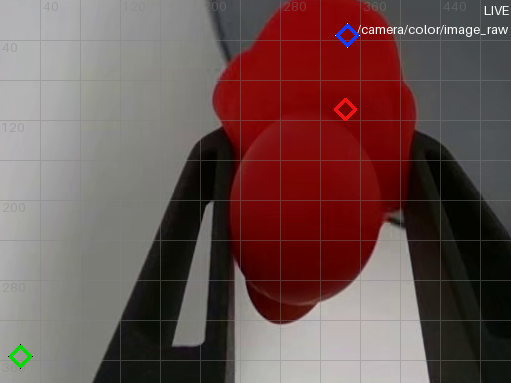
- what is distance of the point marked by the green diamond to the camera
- 27.7 centimetres
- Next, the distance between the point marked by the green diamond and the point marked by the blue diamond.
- 22.9 centimetres
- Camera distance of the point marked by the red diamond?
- 10.5 centimetres
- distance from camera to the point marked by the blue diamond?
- 10.8 centimetres
